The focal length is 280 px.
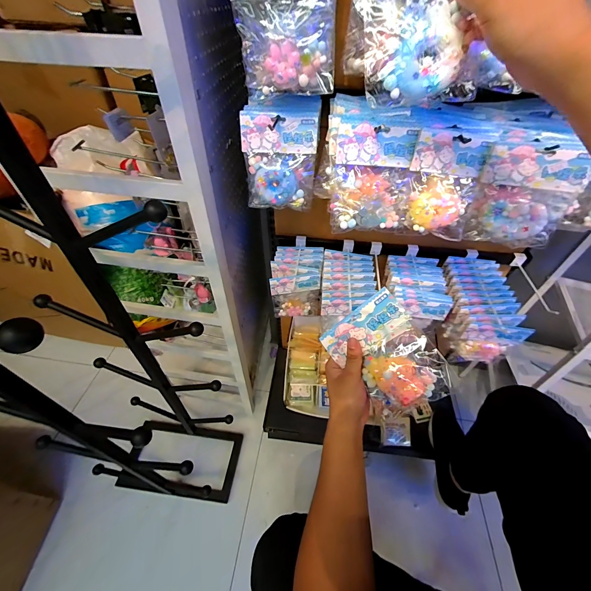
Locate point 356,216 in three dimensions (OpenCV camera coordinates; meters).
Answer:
(0.102, -0.132, 0.472)

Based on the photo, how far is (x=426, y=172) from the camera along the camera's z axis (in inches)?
17.42

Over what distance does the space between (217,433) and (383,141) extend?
1.01 m

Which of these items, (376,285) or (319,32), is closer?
(319,32)

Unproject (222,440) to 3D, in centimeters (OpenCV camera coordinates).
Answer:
(-25.9, 51.1, 100.6)

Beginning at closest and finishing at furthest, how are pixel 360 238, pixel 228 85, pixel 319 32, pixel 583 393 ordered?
1. pixel 319 32
2. pixel 228 85
3. pixel 360 238
4. pixel 583 393

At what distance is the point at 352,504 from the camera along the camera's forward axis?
39.0 cm

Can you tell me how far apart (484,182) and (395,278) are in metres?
0.29

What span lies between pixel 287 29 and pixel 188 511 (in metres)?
1.17

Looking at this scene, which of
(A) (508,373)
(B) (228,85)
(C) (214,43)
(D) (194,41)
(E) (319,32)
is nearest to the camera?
(E) (319,32)

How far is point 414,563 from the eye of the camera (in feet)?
2.48

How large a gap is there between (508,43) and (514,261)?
628 mm

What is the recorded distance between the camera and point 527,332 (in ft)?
1.98

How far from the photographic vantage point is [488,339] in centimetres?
63.3

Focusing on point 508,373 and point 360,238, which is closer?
point 360,238

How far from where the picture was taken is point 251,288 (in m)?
1.01

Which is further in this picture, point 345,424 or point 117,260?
point 117,260

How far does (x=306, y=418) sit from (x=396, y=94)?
0.92m

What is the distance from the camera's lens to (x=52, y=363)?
2.582ft

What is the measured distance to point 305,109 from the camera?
470 mm

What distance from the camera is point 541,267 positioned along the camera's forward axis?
0.80m

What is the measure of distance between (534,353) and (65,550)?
1531mm

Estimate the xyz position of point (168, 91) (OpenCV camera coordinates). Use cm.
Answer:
(-15.8, -25.3, 35.3)
